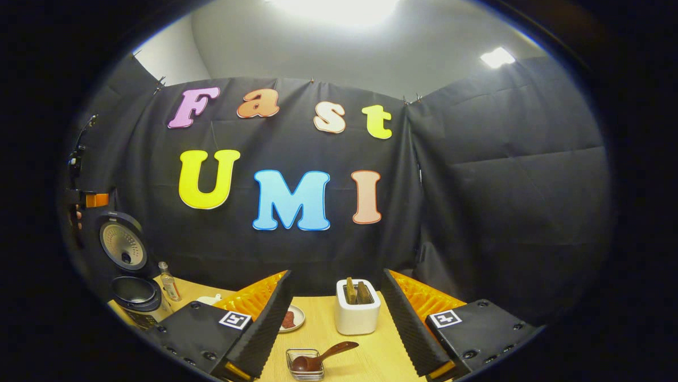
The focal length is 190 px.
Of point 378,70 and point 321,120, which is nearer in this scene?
point 321,120

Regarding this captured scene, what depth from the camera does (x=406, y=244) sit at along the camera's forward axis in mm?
903

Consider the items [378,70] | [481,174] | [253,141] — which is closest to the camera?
[481,174]

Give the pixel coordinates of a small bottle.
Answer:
(169, 281)

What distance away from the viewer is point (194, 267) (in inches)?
24.63

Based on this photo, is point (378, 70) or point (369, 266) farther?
point (378, 70)

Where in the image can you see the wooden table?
(364,364)

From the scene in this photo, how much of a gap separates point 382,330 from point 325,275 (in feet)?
1.42

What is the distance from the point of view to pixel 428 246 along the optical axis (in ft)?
2.84

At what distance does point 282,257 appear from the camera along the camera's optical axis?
761 millimetres

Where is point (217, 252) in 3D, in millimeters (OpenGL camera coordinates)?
(-578, -326, -684)

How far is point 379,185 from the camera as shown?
0.96 meters

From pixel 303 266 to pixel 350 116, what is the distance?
0.97 m

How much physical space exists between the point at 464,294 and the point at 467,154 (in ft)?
2.55

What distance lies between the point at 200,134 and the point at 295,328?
106.0 centimetres

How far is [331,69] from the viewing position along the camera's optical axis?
127.2 cm

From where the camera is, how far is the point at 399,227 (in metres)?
0.93

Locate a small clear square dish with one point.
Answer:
(309, 377)

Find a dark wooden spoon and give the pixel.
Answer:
(327, 353)

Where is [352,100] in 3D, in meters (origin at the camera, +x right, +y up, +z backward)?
(0.085, 0.665, -1.044)

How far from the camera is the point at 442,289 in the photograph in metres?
0.68

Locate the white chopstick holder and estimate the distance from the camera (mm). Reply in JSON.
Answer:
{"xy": [357, 315], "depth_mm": 383}

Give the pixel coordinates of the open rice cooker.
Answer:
(135,292)
